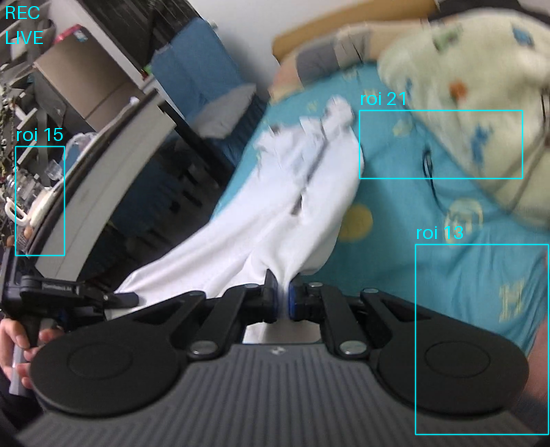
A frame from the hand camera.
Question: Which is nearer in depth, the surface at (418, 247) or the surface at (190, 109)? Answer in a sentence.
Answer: Looking at the surface at (418, 247) and the surface at (190, 109), what sits nearer the lens is the surface at (418, 247).

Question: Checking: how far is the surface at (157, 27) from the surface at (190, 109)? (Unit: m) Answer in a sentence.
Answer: The vector from the surface at (157, 27) to the surface at (190, 109) has a length of 0.74 meters.

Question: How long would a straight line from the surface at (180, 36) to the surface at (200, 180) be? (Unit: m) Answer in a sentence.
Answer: Measured point to point, the surface at (180, 36) and the surface at (200, 180) are 1.09 meters apart.

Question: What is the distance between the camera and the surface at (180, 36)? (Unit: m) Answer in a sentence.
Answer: Measured from the camera, the surface at (180, 36) is 1.15 meters away.

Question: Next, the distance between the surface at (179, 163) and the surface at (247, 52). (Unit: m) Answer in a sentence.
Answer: The surface at (179, 163) and the surface at (247, 52) are 0.88 meters apart.

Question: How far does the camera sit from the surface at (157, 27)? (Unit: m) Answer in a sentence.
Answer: Seen from the camera, the surface at (157, 27) lies at a depth of 1.35 meters.

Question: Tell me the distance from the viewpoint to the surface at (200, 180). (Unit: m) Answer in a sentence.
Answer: The depth at the surface at (200, 180) is 1.91 meters.

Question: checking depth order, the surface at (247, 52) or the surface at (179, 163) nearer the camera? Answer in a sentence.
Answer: The nearer to the camera, of the surface at (247, 52) and the surface at (179, 163), is the surface at (247, 52).

